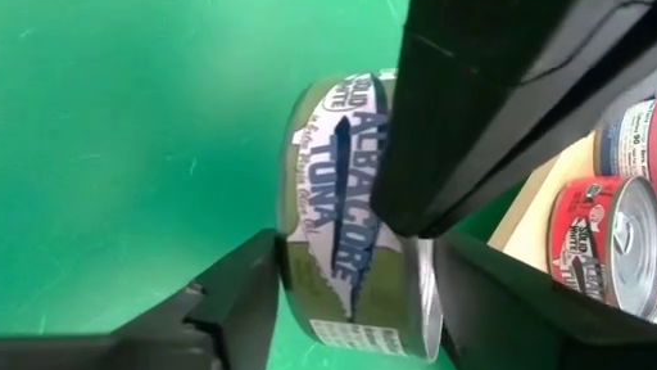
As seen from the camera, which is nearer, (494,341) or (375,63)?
(494,341)

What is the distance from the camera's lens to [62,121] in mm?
136

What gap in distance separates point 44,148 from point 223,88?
0.069m

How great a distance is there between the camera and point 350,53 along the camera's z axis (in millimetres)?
213

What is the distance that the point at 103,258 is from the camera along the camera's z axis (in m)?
0.143

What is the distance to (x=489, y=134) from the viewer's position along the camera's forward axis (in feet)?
0.208

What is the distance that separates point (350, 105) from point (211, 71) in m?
0.093

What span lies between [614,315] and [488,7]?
0.049 m

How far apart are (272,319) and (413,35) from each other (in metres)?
0.065

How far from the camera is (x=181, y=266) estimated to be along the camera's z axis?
0.160 metres

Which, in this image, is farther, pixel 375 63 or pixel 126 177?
pixel 375 63

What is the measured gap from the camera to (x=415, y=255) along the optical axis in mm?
87

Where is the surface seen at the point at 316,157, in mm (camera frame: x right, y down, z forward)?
(-3, -6, 95)

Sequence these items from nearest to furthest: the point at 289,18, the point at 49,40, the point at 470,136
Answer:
the point at 470,136 → the point at 49,40 → the point at 289,18

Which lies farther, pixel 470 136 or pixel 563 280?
pixel 563 280

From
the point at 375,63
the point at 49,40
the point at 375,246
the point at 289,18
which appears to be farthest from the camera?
the point at 375,63

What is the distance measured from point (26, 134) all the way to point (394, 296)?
12.5cm

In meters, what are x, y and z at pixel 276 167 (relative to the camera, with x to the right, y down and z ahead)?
(-0.023, -0.008, 0.186)

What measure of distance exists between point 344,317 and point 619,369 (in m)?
0.055

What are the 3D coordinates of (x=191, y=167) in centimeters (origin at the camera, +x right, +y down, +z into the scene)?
(-5.4, -0.7, 16.3)

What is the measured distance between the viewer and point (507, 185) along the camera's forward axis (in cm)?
7.6

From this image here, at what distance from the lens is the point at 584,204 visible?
0.233 meters

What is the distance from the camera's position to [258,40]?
0.594 ft
